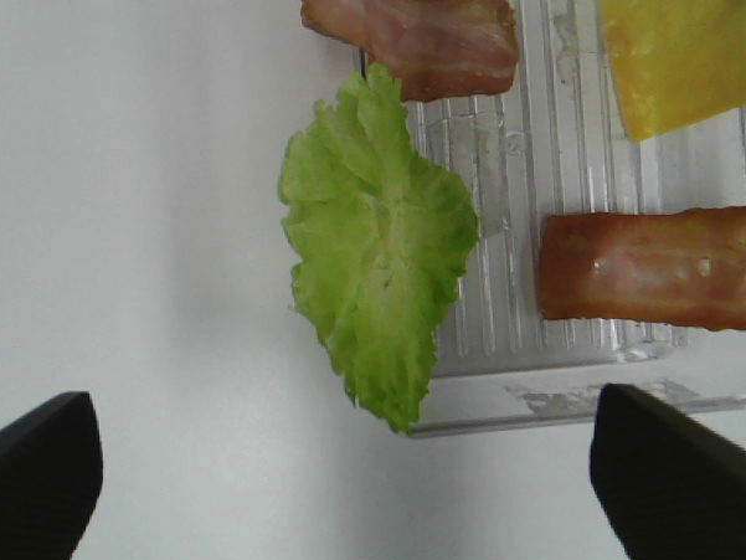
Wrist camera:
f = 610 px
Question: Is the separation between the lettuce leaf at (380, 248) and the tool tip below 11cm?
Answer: Yes.

